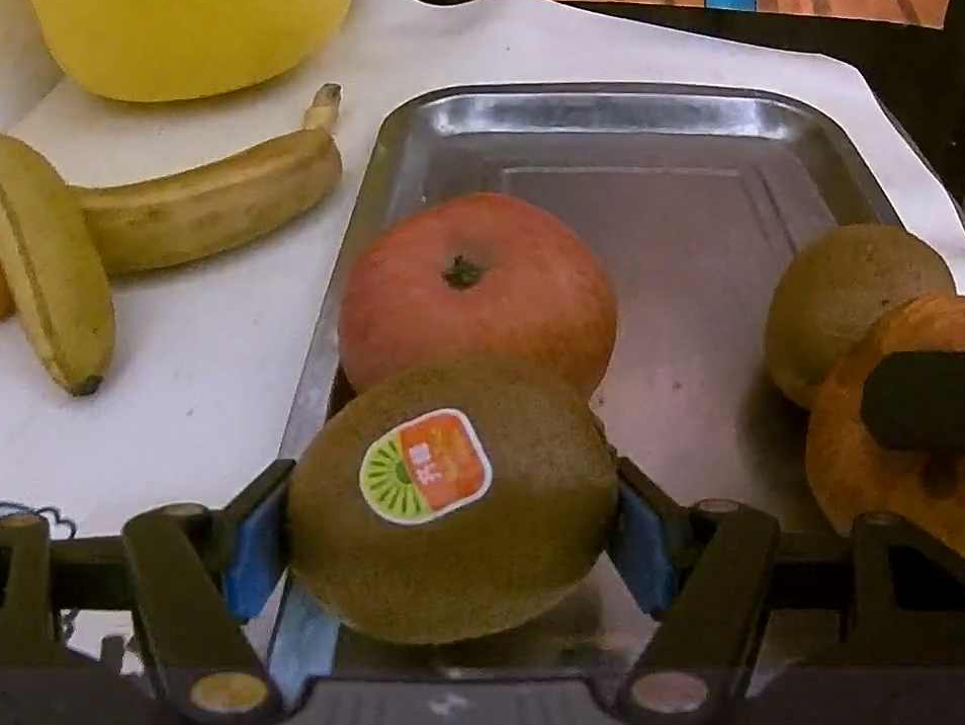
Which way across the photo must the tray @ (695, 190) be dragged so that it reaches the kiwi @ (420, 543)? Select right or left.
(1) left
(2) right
1
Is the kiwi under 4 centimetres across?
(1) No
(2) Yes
1
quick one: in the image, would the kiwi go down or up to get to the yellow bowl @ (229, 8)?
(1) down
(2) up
2
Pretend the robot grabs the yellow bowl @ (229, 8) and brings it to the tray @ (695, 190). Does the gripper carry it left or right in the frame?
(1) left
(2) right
2
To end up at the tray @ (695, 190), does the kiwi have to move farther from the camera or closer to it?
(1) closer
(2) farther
2
